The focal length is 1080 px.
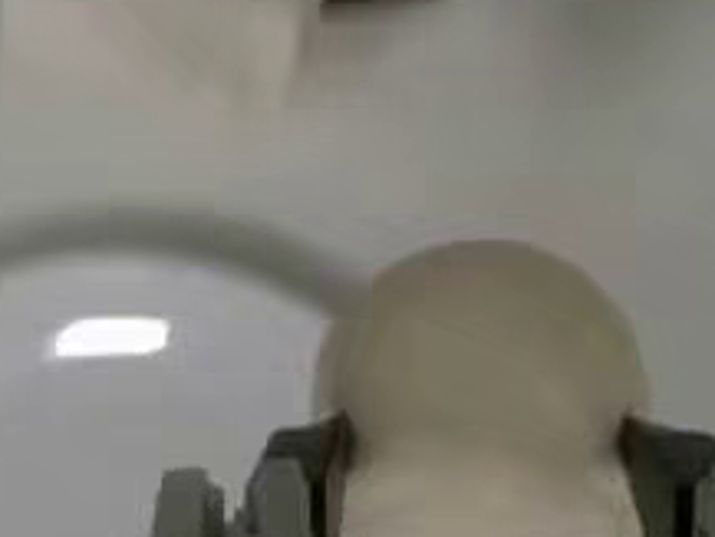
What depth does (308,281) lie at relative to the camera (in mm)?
490

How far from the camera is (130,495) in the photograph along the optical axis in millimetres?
467

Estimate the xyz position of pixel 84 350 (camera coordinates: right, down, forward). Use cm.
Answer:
(-11.2, 3.3, 45.8)

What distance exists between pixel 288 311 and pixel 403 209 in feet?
0.25

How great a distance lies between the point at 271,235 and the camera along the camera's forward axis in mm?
489

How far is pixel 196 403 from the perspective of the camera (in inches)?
18.49

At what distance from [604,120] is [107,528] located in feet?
0.96

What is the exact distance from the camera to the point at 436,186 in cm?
50.4

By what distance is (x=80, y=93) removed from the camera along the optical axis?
0.47 meters

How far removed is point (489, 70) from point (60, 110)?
197mm

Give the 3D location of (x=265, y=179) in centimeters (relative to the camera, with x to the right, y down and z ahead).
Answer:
(-4.1, -4.0, 48.9)

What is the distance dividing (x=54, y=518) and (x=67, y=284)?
0.10 meters

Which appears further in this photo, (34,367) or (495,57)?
(495,57)

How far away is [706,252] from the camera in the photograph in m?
0.53

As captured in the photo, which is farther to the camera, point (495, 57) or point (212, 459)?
point (495, 57)

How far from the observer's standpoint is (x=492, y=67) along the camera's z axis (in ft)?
1.68
